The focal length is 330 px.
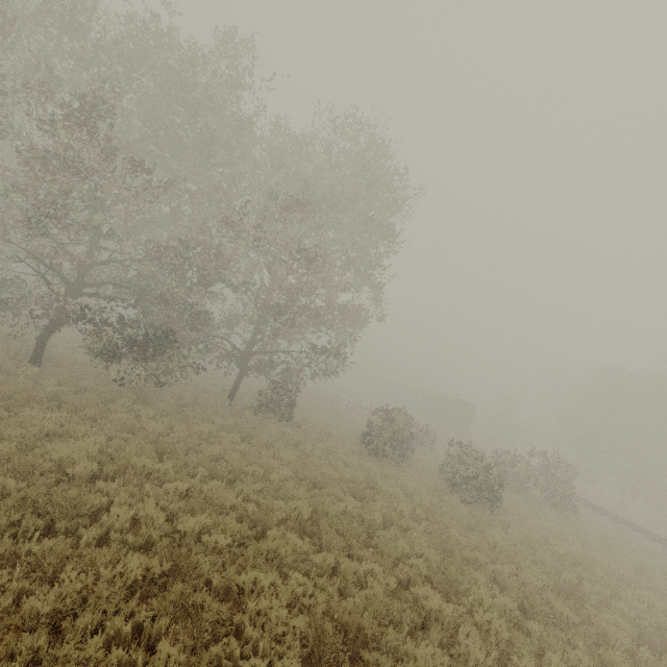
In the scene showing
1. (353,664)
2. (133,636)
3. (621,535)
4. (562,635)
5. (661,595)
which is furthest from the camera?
(621,535)

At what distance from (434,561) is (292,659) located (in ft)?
15.6

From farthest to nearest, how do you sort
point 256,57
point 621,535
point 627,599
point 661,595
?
point 621,535
point 256,57
point 661,595
point 627,599

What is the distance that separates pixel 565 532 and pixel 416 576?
41.0ft

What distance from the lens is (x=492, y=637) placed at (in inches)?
247

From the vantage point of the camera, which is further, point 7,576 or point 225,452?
point 225,452

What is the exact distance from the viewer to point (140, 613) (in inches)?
184

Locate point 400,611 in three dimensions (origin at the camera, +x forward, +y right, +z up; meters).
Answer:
(6.52, 1.31, -5.43)

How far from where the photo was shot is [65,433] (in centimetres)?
916

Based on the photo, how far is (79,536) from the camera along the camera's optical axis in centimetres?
581

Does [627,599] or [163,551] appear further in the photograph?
[627,599]

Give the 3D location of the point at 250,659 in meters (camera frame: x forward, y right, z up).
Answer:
(4.27, -1.06, -4.17)

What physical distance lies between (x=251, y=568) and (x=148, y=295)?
1435cm

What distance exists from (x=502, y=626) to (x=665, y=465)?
32960mm

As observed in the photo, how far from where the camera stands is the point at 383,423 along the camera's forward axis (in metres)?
19.0

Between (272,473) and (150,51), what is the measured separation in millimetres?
16904

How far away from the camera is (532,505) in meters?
17.4

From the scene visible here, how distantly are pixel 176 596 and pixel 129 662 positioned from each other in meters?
0.88

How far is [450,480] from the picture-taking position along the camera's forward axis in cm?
1625

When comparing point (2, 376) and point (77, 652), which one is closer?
point (77, 652)

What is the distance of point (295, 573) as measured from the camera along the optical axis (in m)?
5.74

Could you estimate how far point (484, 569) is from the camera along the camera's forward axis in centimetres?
930
